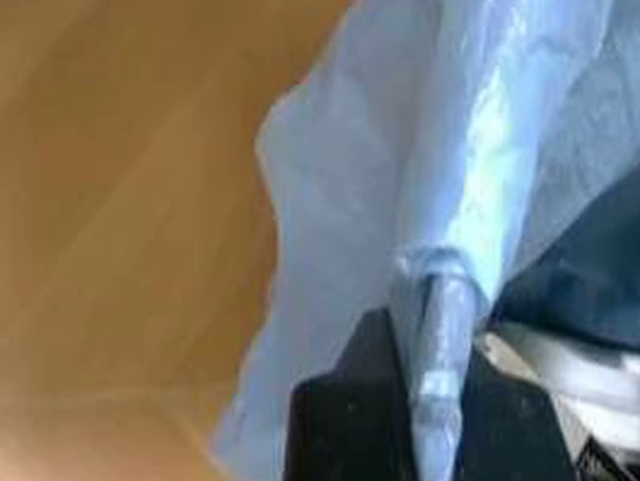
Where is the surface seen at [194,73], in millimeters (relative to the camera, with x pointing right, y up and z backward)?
(-139, 137, -905)

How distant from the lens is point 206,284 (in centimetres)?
84.8

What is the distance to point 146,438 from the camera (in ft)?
2.603

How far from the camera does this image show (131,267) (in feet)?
2.741

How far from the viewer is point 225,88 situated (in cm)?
90.8

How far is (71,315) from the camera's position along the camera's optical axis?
81.0 cm

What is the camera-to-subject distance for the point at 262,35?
934 millimetres

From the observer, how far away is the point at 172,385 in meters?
0.813

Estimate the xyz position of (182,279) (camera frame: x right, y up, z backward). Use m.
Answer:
(-0.145, -0.033, -0.843)

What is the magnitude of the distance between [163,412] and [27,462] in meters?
0.135

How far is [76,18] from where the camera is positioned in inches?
35.05

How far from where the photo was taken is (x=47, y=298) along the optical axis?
80.8 centimetres

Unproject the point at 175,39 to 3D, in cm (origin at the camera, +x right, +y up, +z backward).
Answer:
(-16.1, 16.5, -91.0)
